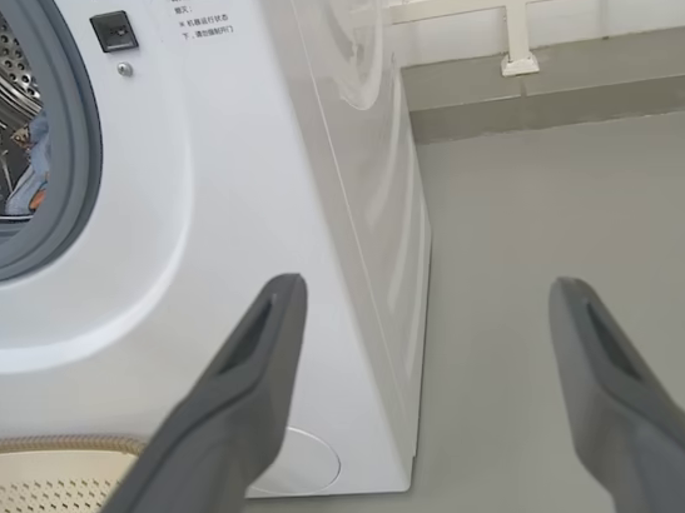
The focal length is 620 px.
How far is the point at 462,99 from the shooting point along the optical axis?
104.7 centimetres

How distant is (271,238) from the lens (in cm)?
40.2

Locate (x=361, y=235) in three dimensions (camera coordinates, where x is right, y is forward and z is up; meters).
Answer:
(0.015, 0.472, 0.016)

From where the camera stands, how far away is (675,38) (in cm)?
108.2

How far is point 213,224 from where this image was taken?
1.324ft

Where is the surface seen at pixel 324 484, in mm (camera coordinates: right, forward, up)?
(-13, 564, -199)

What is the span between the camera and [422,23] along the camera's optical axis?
1064mm

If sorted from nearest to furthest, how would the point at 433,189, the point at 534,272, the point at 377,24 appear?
1. the point at 377,24
2. the point at 534,272
3. the point at 433,189

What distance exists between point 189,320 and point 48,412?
0.19m

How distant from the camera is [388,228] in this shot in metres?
0.57

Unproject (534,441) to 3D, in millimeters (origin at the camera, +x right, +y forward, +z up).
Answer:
(184, 590, -176)

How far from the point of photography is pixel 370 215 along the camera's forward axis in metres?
0.50

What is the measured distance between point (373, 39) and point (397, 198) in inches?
6.40

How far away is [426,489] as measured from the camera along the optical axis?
58.0 centimetres

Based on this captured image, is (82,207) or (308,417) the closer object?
(82,207)

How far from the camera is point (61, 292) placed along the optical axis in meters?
0.49

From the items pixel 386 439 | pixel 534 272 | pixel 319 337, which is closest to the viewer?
pixel 319 337

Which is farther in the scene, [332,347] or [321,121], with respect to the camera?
[332,347]

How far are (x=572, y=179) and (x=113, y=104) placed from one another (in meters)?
0.75

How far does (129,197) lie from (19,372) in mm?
205

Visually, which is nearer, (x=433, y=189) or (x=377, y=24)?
(x=377, y=24)

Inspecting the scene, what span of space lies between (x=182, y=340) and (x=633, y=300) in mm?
510

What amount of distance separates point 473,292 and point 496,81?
47.0cm
